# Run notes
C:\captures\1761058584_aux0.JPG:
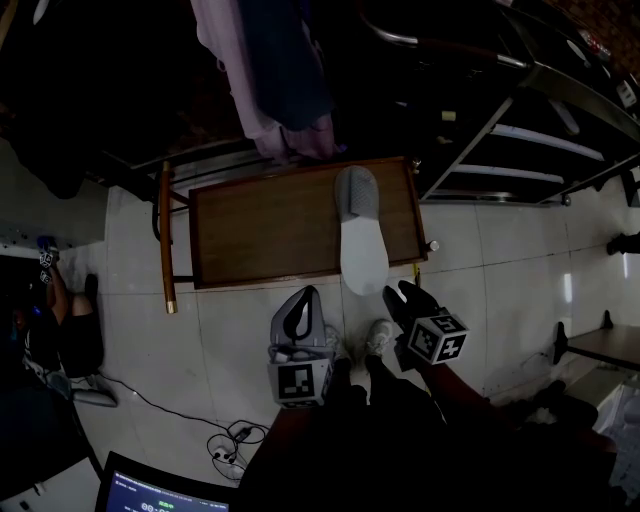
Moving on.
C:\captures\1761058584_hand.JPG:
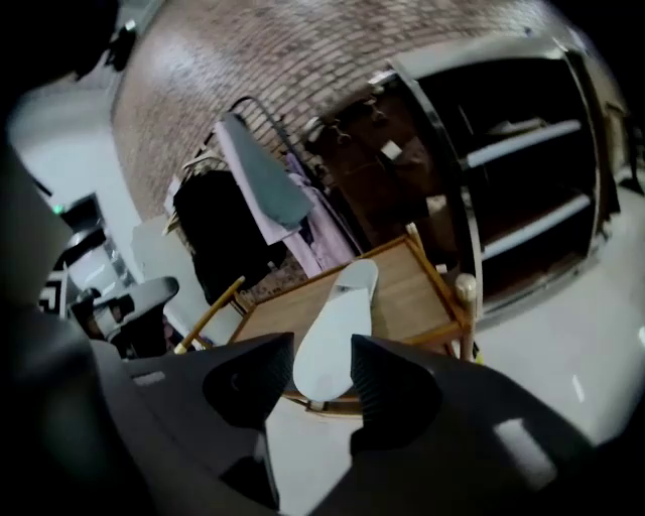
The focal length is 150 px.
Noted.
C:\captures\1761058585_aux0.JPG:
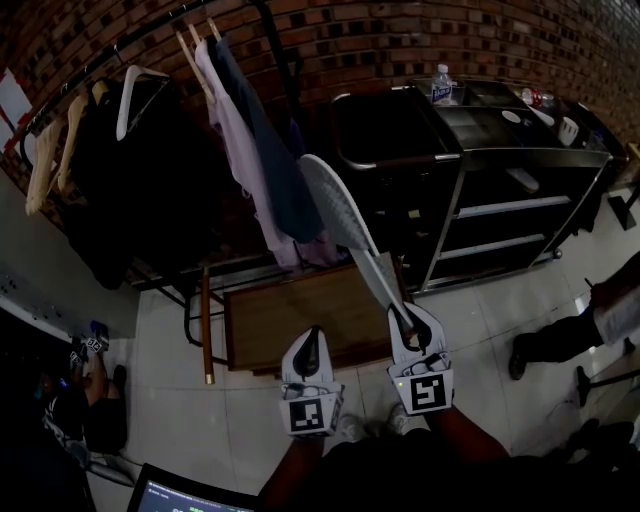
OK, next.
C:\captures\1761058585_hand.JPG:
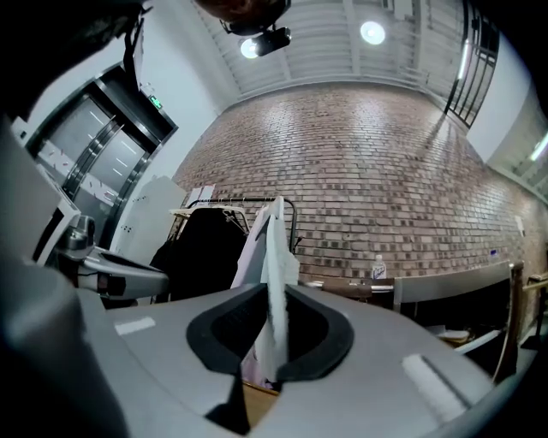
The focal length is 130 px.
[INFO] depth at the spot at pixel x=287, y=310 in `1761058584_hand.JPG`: 0.431 m
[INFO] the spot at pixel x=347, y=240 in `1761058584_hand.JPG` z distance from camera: 0.559 m
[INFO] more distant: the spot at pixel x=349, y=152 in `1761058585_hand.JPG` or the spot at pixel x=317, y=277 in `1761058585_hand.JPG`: The spot at pixel x=349, y=152 in `1761058585_hand.JPG`
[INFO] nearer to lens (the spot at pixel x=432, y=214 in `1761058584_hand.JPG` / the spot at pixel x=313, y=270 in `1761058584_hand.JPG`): The spot at pixel x=432, y=214 in `1761058584_hand.JPG`
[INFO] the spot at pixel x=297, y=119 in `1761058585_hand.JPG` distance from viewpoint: 1.665 m
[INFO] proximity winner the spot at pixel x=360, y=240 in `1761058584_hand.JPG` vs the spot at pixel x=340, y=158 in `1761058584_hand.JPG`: The spot at pixel x=340, y=158 in `1761058584_hand.JPG`
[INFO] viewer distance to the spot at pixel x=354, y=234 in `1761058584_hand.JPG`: 0.593 m
